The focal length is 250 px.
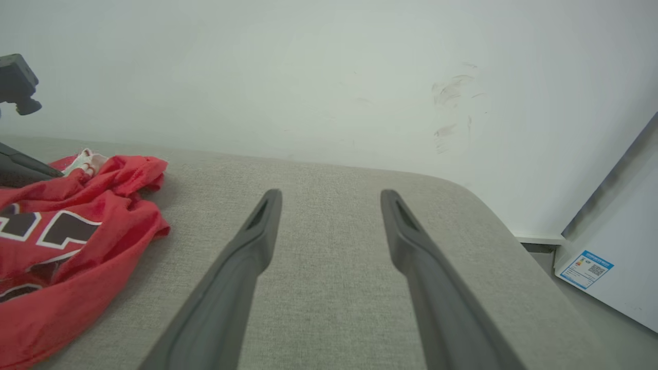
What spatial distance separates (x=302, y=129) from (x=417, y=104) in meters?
0.26

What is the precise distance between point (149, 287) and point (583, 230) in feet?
3.34

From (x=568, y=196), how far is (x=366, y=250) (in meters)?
0.80

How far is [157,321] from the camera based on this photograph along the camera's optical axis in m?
0.17

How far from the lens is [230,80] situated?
51.4 cm

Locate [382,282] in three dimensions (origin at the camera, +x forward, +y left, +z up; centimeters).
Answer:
(22.9, -5.0, -9.2)

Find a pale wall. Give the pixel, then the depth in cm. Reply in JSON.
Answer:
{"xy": [309, 77], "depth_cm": 51.5}

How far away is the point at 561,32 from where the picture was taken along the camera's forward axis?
48.1cm

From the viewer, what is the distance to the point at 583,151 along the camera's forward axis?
62.6cm

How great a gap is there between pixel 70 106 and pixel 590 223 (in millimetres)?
1365

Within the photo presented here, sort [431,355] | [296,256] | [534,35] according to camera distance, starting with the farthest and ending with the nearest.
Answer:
[534,35] > [296,256] > [431,355]

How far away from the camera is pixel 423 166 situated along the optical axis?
0.63 metres

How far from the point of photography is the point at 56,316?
0.458ft

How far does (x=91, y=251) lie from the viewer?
0.16 metres

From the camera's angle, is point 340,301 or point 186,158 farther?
point 186,158

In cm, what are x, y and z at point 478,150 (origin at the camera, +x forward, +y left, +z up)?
(61.4, -37.2, 7.9)

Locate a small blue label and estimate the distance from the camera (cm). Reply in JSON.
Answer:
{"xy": [586, 269], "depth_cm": 65.8}

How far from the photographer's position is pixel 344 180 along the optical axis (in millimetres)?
377

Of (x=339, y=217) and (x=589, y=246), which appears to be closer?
(x=339, y=217)

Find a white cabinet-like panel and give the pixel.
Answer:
(617, 226)
